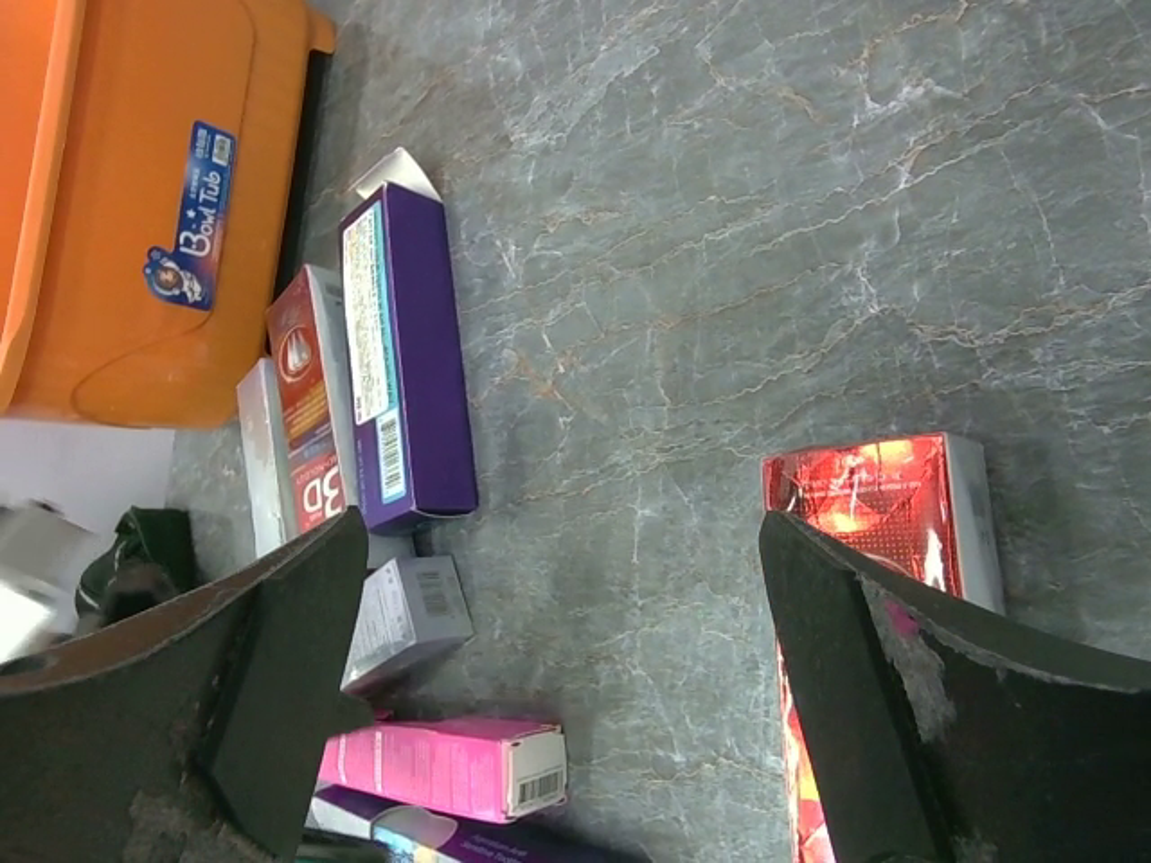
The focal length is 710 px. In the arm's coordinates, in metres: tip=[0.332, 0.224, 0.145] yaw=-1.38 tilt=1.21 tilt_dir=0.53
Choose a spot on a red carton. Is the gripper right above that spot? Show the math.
Red carton: pixel (905, 502)
Where the gripper would land: (812, 550)
Offset right in the image ≈ 0.045 m
Offset up in the image ≈ 0.010 m
Image right, in the arm's axes = (cos(yaw), sin(yaw)) = (cos(-1.38), sin(-1.38)) = (0.190, -0.982)
Image up, in the arm's axes = (-sin(yaw), cos(yaw)) = (0.982, 0.190)
Move = offset right * image right + offset up * image up = 0.045 * (0.190, -0.982) + 0.010 * (0.982, 0.190) = (0.018, -0.042) m
Target = tip + move = (0.332, 0.224) + (0.018, -0.042) = (0.350, 0.182) m
Distance to move = sqrt(0.018^2 + (-0.042)^2) = 0.046 m
Lined up (within 0.02 m)? 0.046 >= 0.02, so no
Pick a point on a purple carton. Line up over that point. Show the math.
Purple carton: pixel (409, 394)
Where the gripper would land: (812, 550)
Offset right in the image ≈ -0.184 m
Offset up in the image ≈ 0.082 m
Image right, in the arm's axes = (cos(yaw), sin(yaw)) = (cos(-1.38), sin(-1.38)) = (0.190, -0.982)
Image up, in the arm's axes = (-sin(yaw), cos(yaw)) = (0.982, 0.190)
Move = offset right * image right + offset up * image up = -0.184 * (0.190, -0.982) + 0.082 * (0.982, 0.190) = (0.046, 0.196) m
Target = tip + move = (0.332, 0.224) + (0.046, 0.196) = (0.378, 0.420) m
Distance to move = sqrt(0.046^2 + 0.196^2) = 0.201 m
Lined up to begin with (within 0.02 m)? 0.201 >= 0.02, so no
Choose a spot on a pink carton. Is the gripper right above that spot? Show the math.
Pink carton: pixel (481, 768)
Where the gripper would land: (812, 550)
Offset right in the image ≈ -0.131 m
Offset up in the image ≈ -0.085 m
Image right, in the arm's axes = (cos(yaw), sin(yaw)) = (cos(-1.38), sin(-1.38)) = (0.190, -0.982)
Image up, in the arm's axes = (-sin(yaw), cos(yaw)) = (0.982, 0.190)
Move = offset right * image right + offset up * image up = -0.131 * (0.190, -0.982) + (-0.085) * (0.982, 0.190) = (-0.108, 0.112) m
Target = tip + move = (0.332, 0.224) + (-0.108, 0.112) = (0.224, 0.336) m
Distance to move = sqrt((-0.108)^2 + 0.112^2) = 0.156 m
Lined up (within 0.02 m)? 0.156 >= 0.02, so no
